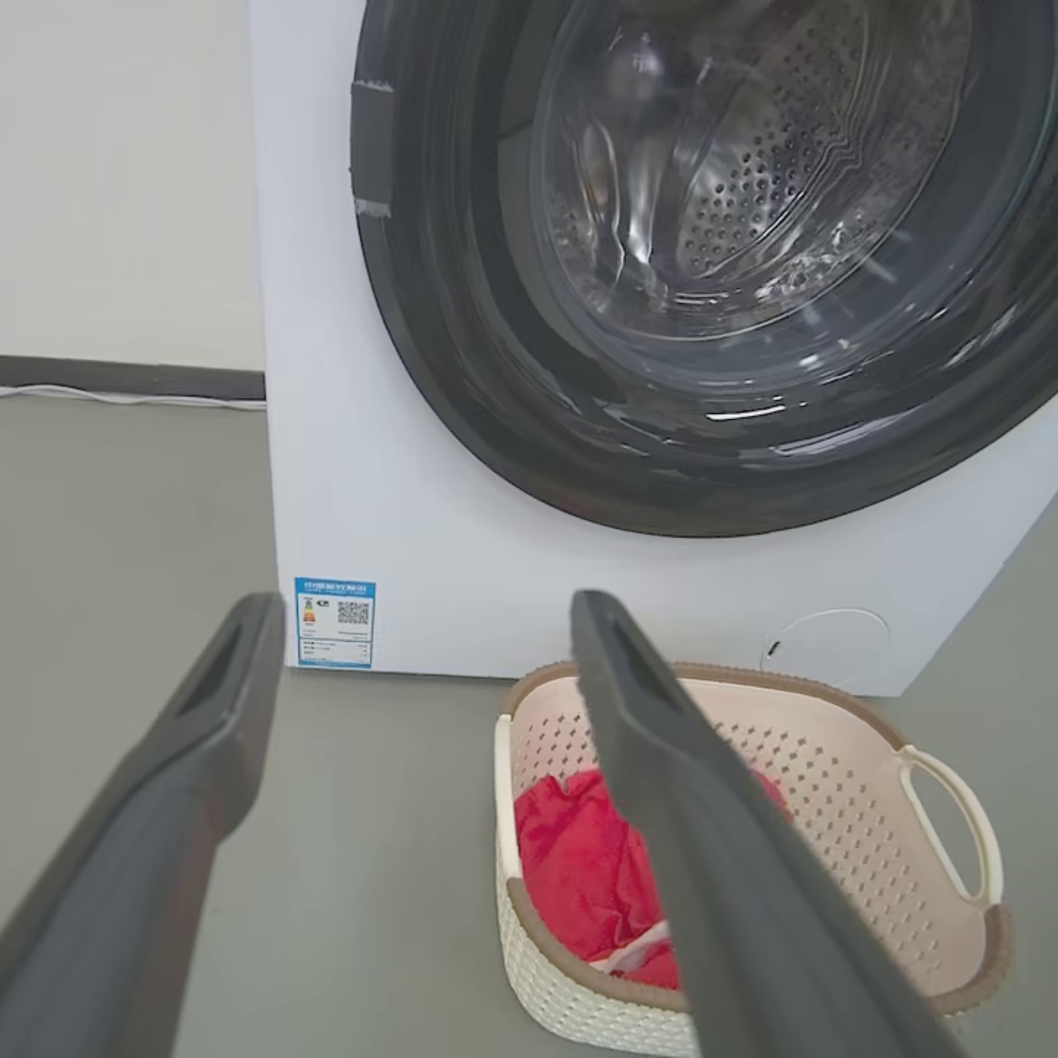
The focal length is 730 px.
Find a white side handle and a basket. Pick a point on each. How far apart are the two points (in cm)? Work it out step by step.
White side handle: pixel (986, 898), depth ≈ 43.1 cm
Basket: pixel (803, 729), depth ≈ 57.9 cm
Difference across the image ≈ 8.3 cm
Depth difference = 57.9 − 43.1 = 14.8 cm
Straight-line distance = √(difference across the image² + depth difference²) = √(8.3² + 14.8²) = 17.0 cm
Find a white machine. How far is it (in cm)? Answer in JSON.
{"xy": [717, 254], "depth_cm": 50.4}
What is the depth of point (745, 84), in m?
0.436
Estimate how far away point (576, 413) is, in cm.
51.0
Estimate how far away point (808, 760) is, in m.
0.583
